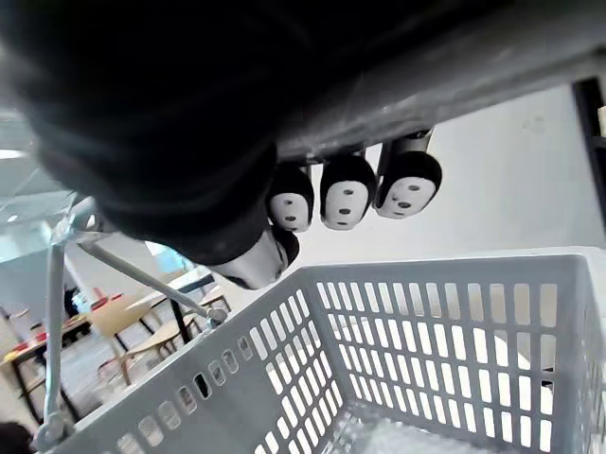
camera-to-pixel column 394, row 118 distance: 2.4 inches
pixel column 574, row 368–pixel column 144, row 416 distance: 10.9 inches
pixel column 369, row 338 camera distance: 12.2 inches
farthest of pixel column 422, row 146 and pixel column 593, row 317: pixel column 593, row 317
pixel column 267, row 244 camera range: 3.7 inches
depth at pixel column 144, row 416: 7.8 inches
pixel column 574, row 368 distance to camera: 6.6 inches
